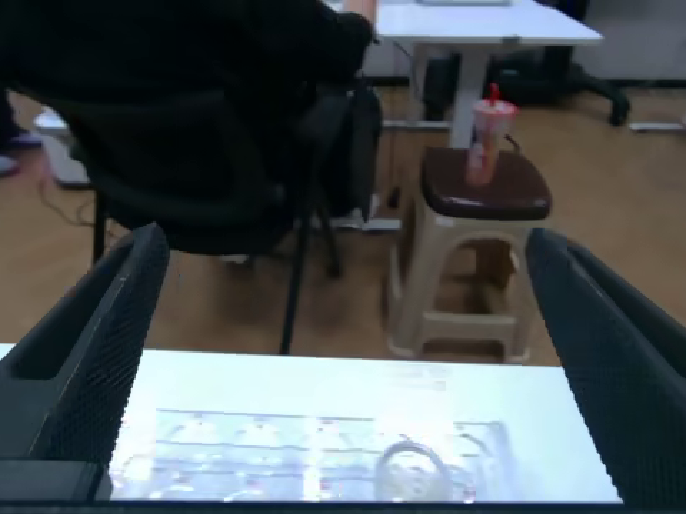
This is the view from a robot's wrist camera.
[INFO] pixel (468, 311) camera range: 142.1 centimeters
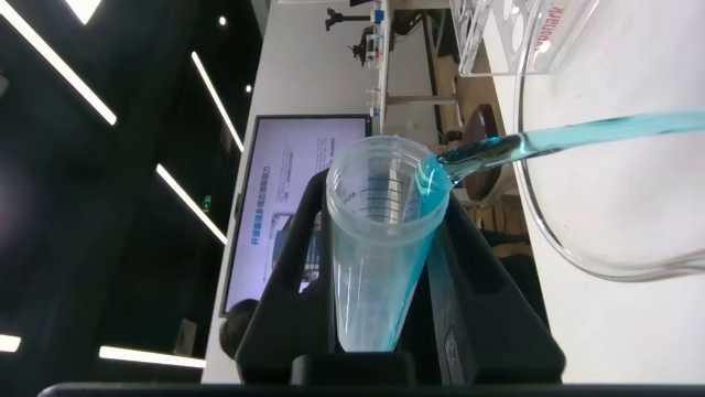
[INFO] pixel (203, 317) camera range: 486.4 centimeters
